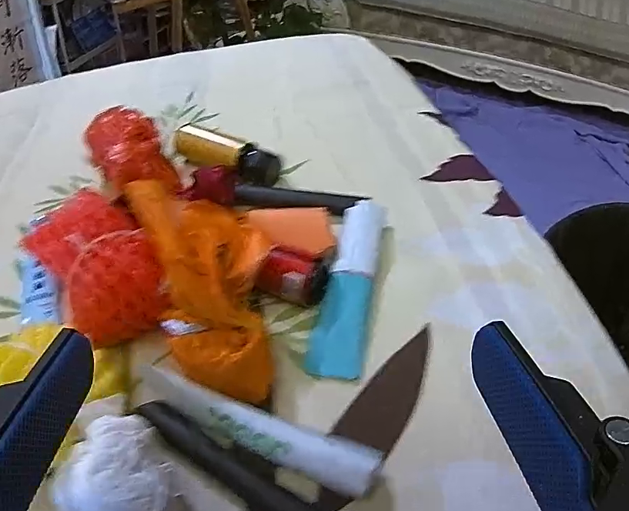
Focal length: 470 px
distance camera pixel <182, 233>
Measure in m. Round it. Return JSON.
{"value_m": 0.17}
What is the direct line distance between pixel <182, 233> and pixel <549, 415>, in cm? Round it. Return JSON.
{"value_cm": 13}
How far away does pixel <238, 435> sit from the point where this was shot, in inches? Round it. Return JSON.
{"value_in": 6}
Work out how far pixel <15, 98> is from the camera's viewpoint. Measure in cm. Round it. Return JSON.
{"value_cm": 39}
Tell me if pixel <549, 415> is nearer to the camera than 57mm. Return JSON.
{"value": false}
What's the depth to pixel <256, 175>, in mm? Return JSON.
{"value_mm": 268}
